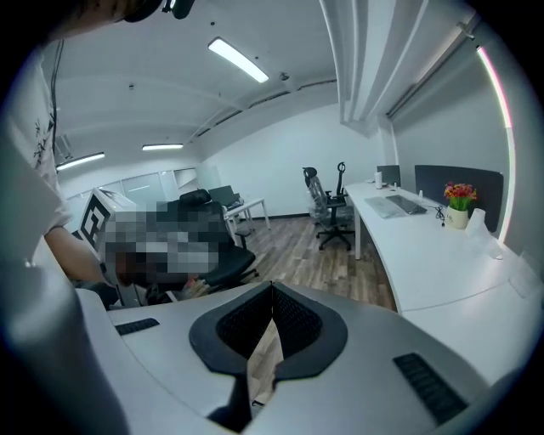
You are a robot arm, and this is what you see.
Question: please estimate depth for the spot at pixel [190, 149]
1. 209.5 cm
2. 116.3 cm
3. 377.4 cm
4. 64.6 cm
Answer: 3

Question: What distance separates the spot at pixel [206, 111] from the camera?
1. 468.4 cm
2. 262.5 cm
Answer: 2

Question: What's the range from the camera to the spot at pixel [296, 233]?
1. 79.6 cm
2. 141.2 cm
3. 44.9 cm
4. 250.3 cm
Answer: 4

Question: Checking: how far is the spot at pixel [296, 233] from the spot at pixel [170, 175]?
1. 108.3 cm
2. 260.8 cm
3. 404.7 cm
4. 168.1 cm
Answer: 3

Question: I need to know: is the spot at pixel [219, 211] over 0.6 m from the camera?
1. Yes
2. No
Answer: 1

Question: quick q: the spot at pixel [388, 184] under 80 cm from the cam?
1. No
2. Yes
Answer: 1

